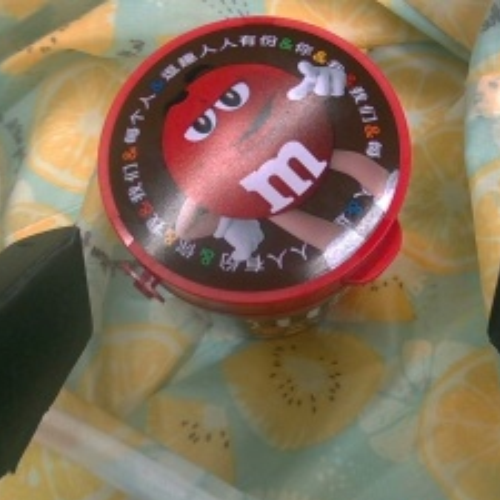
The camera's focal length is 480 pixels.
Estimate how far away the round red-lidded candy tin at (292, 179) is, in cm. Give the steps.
Actual span: about 6.1 cm
Edge pixels: (101, 153), (403, 194)
Span in pixels = sqrt((403 - 101)^2 + (194 - 153)^2) = 305 px
Depth = focal length * actual span / span in pixels = 480 * 6.1 / 305 = 9.6 cm
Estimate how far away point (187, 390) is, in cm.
13.5
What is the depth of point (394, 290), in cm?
15.7
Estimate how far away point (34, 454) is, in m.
0.101
